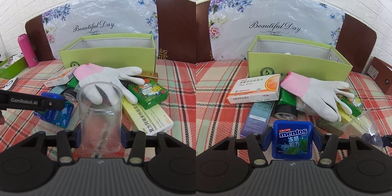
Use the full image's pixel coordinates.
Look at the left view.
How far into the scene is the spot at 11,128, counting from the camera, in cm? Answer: 25.0 cm
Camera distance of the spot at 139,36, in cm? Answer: 35.7 cm
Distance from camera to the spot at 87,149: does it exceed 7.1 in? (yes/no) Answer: No
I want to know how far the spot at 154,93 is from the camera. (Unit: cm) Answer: 20.9 cm
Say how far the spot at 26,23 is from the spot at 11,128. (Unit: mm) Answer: 564 mm
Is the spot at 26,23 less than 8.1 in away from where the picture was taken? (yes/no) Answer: No
